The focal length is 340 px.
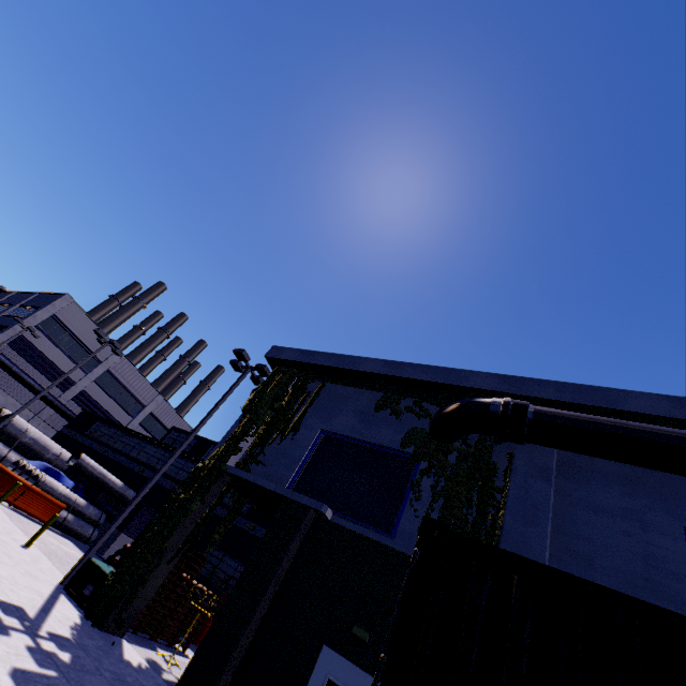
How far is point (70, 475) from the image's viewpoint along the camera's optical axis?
2911cm

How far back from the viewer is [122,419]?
42.2 m

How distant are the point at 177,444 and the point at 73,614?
25.1 m

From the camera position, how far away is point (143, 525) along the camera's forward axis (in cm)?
2416

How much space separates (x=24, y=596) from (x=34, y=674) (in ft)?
12.3

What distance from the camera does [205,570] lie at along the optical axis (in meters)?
19.5

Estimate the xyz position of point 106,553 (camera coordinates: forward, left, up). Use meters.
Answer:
(22.25, 15.33, -13.66)

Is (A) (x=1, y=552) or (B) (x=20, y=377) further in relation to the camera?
(B) (x=20, y=377)

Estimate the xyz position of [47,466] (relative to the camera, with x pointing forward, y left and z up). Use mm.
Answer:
(23500, 20232, -8482)

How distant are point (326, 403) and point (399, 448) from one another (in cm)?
372

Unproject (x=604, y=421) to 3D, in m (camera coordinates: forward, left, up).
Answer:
(8.26, -6.28, -1.90)

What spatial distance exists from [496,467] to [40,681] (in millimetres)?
10399

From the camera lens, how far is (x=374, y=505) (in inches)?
404

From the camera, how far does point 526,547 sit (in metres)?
7.85

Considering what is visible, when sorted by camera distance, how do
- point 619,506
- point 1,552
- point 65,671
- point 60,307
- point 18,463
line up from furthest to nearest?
1. point 60,307
2. point 18,463
3. point 1,552
4. point 619,506
5. point 65,671

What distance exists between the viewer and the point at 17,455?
79.1 ft

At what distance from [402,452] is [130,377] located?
138ft

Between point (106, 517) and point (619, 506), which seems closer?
point (619, 506)

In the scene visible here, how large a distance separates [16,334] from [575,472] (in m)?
42.9

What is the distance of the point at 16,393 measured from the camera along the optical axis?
110ft

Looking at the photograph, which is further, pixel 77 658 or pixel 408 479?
pixel 408 479

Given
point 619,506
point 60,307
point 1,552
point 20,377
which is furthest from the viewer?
point 60,307

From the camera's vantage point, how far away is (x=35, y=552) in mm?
12469
